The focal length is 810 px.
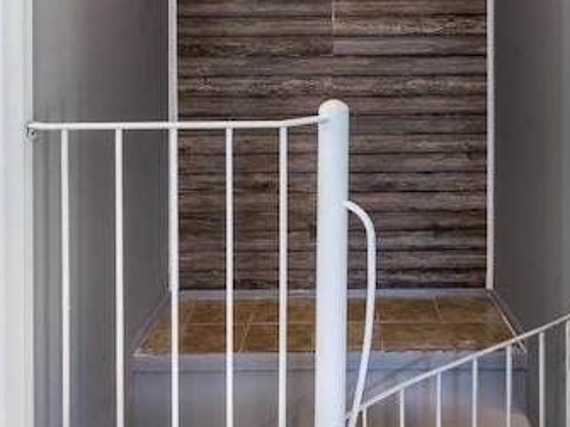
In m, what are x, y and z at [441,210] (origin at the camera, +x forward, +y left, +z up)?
(4.22, -0.82, 0.02)

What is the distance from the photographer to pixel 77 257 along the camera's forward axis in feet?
8.46

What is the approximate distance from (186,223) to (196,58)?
0.86m

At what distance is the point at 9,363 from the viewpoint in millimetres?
2020

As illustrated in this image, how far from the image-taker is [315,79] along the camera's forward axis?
13.8 ft

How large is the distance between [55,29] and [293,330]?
71.4 inches

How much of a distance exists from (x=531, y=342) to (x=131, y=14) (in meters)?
2.11

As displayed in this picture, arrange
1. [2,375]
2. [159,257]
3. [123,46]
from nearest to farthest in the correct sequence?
1. [2,375]
2. [123,46]
3. [159,257]

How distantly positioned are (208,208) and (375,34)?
4.10ft

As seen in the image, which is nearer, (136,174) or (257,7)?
(136,174)

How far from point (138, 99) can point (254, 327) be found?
114 cm

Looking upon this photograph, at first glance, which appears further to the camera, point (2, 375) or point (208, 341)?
point (208, 341)

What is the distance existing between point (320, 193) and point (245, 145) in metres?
2.30

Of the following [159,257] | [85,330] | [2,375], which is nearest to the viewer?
[2,375]

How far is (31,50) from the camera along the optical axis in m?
2.08

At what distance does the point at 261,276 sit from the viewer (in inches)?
169

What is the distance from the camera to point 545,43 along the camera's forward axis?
10.0 ft

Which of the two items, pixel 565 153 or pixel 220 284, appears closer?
pixel 565 153

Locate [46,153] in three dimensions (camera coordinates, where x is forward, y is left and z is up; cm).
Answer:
(224, 64, 16)

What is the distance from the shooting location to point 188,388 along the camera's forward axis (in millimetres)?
3422

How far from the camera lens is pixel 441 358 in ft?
10.9

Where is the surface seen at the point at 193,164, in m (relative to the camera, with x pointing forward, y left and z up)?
(4.28, 0.48, 0.26)

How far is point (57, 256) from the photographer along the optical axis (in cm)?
237
